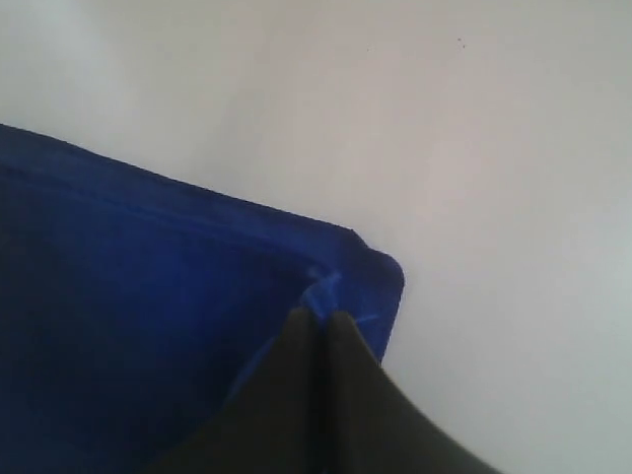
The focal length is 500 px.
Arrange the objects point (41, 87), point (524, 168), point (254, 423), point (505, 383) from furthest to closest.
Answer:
point (41, 87)
point (524, 168)
point (505, 383)
point (254, 423)

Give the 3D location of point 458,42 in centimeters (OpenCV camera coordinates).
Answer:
(9.5, -13.1, 33.2)

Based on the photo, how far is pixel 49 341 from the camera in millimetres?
274

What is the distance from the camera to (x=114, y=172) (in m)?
0.312

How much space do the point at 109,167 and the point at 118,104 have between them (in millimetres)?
52

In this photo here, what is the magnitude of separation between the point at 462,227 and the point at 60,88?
284mm

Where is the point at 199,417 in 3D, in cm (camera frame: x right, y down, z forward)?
(-5.8, 9.0, 25.5)

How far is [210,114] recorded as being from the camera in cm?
32.6

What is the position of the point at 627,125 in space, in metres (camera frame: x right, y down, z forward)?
(0.185, -0.066, 0.297)

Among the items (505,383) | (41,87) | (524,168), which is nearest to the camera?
(505,383)

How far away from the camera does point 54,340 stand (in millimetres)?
274

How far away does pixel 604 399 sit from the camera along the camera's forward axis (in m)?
0.242

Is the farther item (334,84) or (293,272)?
(334,84)

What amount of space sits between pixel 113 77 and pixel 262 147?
124 mm

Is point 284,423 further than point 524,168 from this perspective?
No

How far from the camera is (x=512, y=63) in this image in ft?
1.054

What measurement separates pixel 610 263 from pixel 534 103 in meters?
0.107

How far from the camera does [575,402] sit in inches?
9.54

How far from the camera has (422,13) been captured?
0.344 metres

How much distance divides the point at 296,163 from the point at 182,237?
81 mm

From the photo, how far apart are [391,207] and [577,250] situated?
0.101 meters

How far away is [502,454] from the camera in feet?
0.777
